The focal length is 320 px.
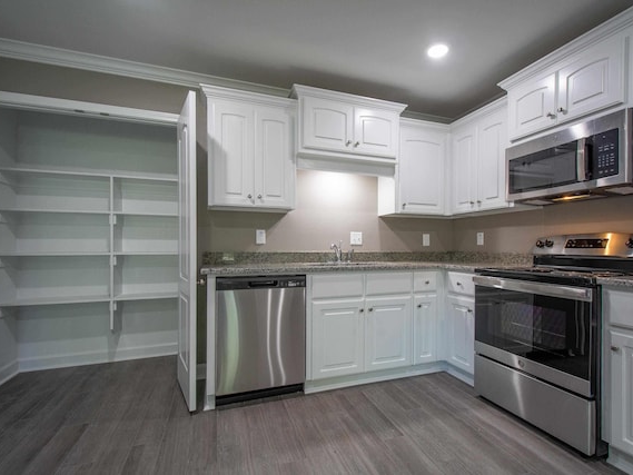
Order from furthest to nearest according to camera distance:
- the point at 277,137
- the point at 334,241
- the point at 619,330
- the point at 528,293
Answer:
the point at 334,241
the point at 277,137
the point at 528,293
the point at 619,330

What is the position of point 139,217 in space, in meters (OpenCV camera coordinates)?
(-1.72, -0.20, 3.16)

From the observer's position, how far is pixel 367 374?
8.32 feet

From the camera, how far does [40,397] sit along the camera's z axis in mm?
2327

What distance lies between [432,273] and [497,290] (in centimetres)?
59

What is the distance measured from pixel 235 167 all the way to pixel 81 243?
5.63ft

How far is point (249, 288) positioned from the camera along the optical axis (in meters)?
2.20

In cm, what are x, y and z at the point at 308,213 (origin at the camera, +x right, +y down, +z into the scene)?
(-7, -23, 299)

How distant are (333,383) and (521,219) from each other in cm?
207

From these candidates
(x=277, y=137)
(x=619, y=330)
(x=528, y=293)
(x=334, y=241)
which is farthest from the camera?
(x=334, y=241)

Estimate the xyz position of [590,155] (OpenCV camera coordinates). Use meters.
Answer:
(1.61, -0.48, 1.86)

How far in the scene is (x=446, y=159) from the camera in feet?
10.2

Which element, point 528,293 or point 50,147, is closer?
point 528,293

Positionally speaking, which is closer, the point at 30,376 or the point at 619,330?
the point at 619,330

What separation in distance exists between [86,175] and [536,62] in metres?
3.61

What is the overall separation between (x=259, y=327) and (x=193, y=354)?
446 millimetres

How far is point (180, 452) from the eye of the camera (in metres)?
1.70

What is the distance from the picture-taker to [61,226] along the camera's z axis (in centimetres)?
294

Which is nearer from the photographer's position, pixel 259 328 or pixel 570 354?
pixel 570 354

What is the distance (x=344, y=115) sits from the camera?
8.75ft

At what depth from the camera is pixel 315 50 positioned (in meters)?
2.32

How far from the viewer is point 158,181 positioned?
124 inches

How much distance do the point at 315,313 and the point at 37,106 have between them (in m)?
2.53
